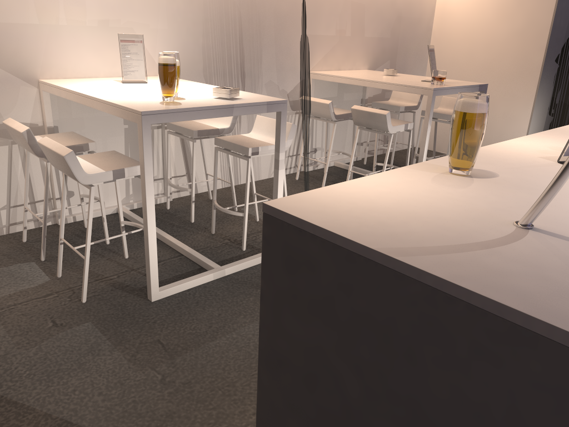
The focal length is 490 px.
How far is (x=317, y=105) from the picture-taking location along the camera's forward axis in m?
4.81

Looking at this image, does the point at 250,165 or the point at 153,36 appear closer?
the point at 250,165

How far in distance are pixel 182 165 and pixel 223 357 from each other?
2.46m

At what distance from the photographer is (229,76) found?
4.55 metres

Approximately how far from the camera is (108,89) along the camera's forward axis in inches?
125

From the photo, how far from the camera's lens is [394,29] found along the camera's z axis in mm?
5981

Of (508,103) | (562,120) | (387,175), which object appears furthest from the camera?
(508,103)

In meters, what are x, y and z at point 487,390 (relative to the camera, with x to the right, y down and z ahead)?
(0.36, 0.31, 0.88)

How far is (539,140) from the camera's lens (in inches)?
84.9

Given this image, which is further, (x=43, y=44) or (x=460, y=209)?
(x=43, y=44)

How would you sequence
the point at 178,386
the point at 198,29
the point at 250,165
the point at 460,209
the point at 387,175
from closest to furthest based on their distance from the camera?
the point at 460,209 → the point at 387,175 → the point at 178,386 → the point at 250,165 → the point at 198,29

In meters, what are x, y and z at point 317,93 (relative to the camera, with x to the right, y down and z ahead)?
(0.36, -1.32, 5.39)

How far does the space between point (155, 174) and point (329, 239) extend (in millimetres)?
3480

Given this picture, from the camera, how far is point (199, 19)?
4177 mm

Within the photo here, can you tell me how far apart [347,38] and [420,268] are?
501 centimetres

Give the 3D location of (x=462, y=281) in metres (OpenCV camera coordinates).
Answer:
(0.32, 0.12, 0.89)

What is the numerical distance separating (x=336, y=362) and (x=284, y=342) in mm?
181

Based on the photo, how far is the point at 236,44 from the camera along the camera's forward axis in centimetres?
450

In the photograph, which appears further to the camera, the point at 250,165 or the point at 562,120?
the point at 562,120

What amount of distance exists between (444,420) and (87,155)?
259 centimetres

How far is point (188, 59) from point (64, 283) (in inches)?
86.1

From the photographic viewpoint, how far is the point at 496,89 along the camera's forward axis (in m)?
6.07

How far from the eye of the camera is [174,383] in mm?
2208
